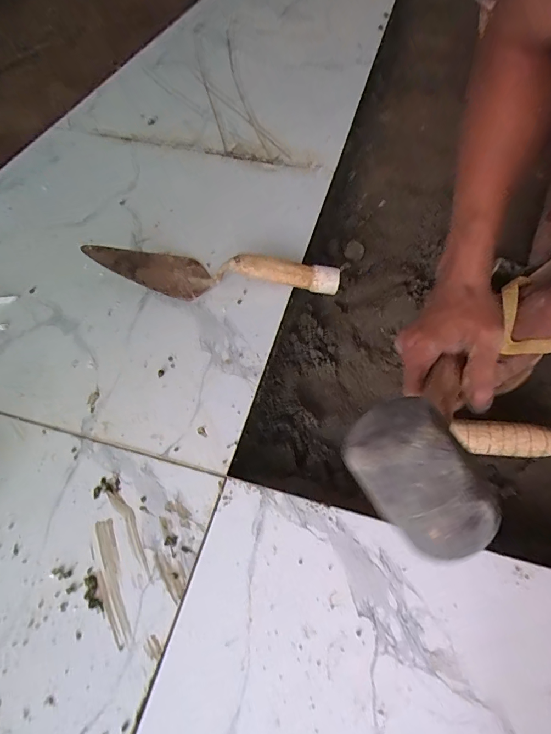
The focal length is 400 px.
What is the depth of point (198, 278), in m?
0.45
